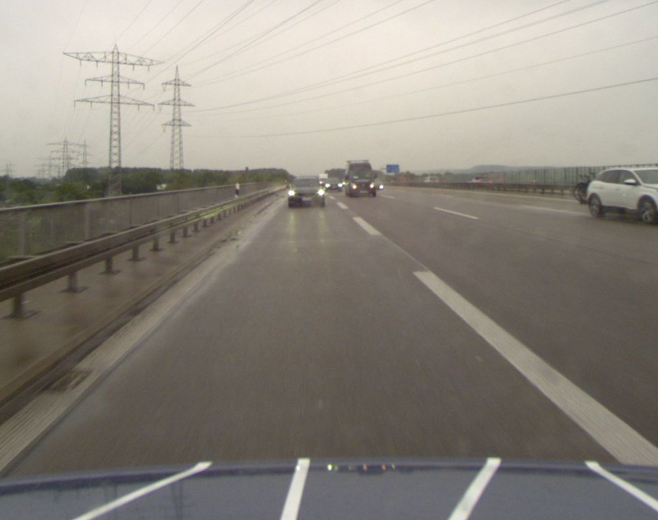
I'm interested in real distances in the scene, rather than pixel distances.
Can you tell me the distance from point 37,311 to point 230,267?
430cm

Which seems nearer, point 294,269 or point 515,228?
point 294,269

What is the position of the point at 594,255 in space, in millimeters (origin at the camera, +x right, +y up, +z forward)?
(4787, 120, 10569)

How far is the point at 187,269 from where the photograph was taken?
32.7 feet

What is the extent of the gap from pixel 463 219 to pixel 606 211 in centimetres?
423

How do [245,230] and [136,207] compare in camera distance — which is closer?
[136,207]

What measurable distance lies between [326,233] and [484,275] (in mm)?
7147

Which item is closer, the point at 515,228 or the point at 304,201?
the point at 515,228

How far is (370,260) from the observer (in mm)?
10525

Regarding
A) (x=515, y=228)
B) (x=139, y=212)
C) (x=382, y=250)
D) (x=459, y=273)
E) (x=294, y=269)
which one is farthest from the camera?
(x=515, y=228)

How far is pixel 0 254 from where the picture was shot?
277 inches

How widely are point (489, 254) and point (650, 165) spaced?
182 feet

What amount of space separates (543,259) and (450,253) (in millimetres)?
1781

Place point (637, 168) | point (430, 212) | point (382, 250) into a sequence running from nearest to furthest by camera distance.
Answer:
point (382, 250) → point (430, 212) → point (637, 168)

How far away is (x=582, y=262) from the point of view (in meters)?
9.79

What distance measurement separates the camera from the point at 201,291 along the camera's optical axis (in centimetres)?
843

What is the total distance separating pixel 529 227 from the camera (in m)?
15.8

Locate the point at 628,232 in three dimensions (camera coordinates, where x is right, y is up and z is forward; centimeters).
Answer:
(725, 71, 1413)

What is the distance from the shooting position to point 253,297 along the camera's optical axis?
8045mm

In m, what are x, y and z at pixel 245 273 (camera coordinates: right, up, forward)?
(-1.48, -0.22, 9.81)

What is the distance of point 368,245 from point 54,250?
6.51 metres

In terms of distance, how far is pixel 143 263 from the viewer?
33.5 feet

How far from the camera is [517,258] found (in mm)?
10397
